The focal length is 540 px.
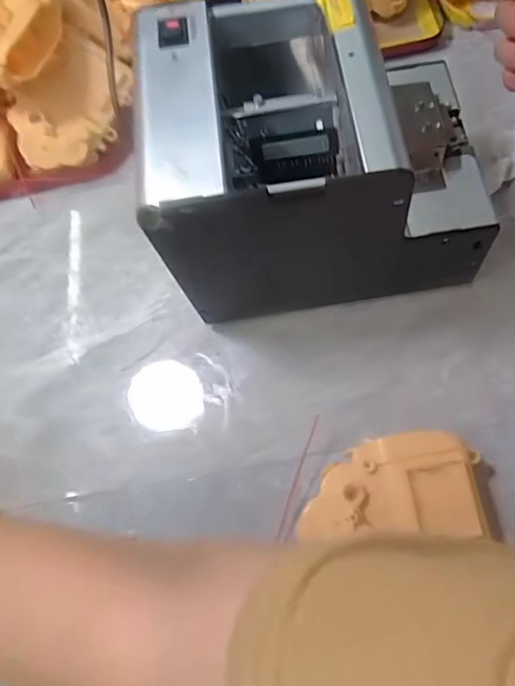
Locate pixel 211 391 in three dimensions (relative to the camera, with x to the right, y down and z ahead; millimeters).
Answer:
(-27, 30, 358)

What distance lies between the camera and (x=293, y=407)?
0.35m

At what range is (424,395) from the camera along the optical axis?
1.095ft

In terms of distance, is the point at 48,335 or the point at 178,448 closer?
the point at 178,448

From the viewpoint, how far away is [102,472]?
1.161 ft

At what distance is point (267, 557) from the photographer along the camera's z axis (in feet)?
0.63

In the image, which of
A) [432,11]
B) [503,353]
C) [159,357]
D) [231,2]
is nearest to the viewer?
[231,2]

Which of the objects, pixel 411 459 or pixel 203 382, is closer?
pixel 411 459

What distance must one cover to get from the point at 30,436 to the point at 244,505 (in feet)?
0.48

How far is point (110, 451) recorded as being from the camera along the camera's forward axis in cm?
35.7

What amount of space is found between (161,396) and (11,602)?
0.17m

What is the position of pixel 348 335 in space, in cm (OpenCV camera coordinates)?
(6.3, -0.6, 35.4)

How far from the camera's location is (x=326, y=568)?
17.6 centimetres

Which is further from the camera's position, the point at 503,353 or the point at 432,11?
the point at 432,11

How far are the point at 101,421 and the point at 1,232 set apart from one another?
17.1 centimetres

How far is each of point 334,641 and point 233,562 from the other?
0.157 feet

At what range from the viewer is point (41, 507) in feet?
1.16

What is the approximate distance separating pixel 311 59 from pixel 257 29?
0.04 metres

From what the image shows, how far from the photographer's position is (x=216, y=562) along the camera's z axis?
0.647 ft

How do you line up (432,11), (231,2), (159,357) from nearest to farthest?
(231,2) < (159,357) < (432,11)

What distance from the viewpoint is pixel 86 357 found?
37.7 centimetres

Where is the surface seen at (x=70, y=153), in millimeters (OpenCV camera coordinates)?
(-134, -141, 402)

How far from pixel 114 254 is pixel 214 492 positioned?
184 mm
